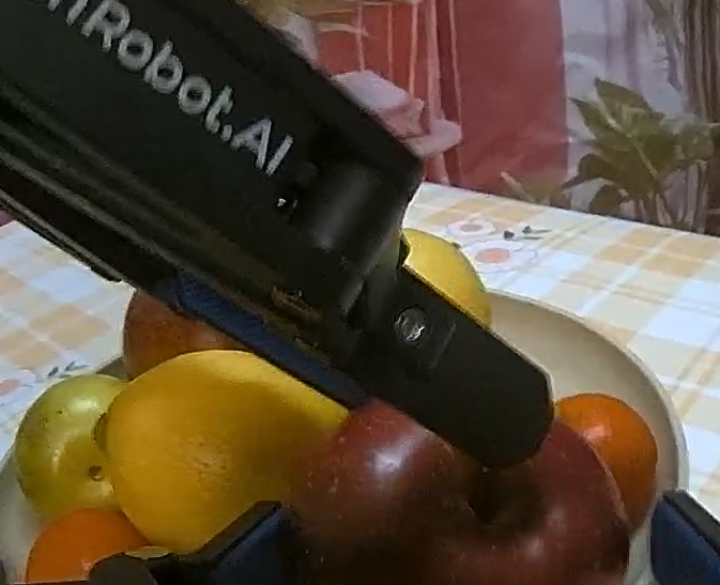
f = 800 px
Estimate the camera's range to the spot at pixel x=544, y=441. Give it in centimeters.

13.0 centimeters

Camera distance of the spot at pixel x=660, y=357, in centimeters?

27.6 centimeters

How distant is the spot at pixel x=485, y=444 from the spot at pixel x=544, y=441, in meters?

0.014 meters

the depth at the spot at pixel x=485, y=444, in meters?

0.123 meters

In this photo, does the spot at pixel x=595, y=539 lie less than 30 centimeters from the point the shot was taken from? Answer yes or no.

yes

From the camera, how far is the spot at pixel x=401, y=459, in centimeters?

12.9 centimeters

